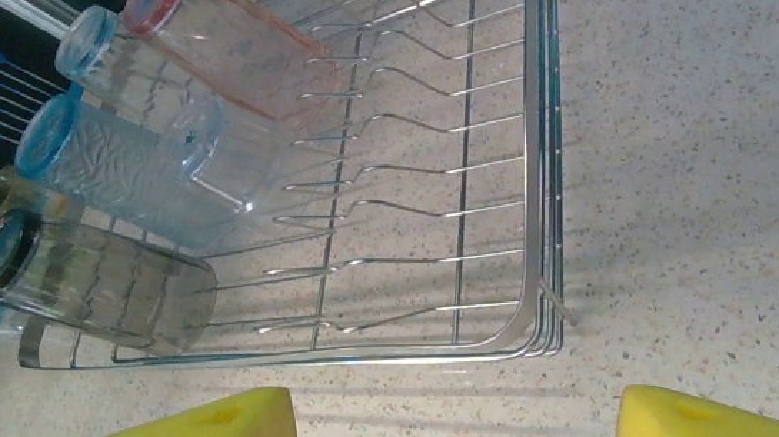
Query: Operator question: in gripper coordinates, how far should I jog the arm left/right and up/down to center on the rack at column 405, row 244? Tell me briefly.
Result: Move 3.2 centimeters to the left and 12.7 centimeters down.
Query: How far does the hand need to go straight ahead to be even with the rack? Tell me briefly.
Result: The rack: 27.5 centimeters.
